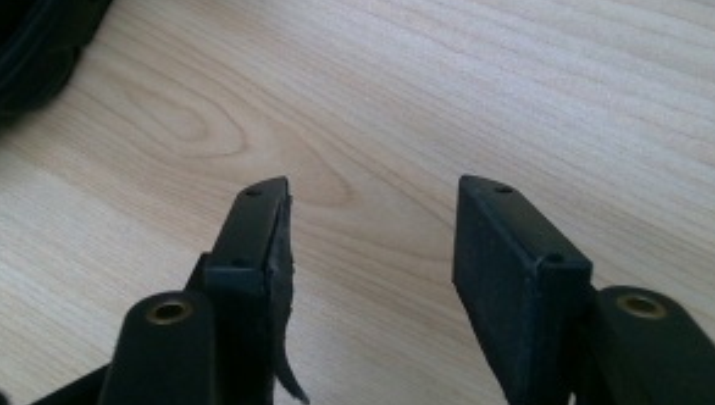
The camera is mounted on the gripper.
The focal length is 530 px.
Along the camera's viewing axis, point (x=474, y=145) is 160 millimeters out.
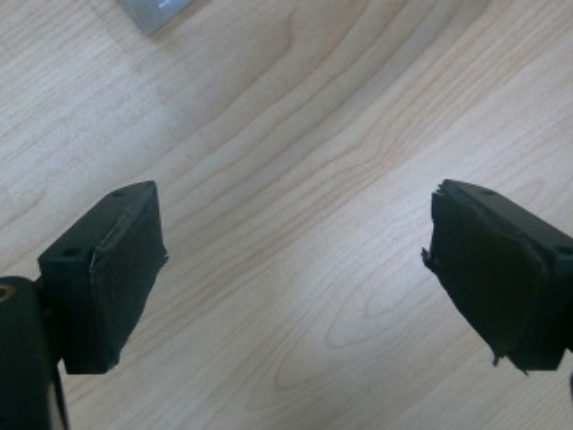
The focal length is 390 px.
Along the camera's viewing axis, point (x=119, y=167) is 167 millimeters out.
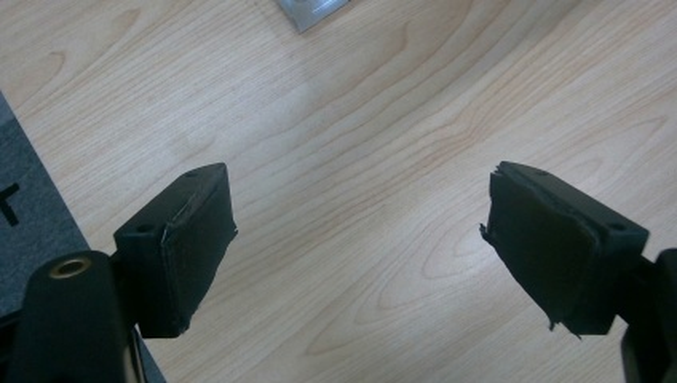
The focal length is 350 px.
Along the camera's viewing axis, point (x=331, y=134) is 200 millimeters out.
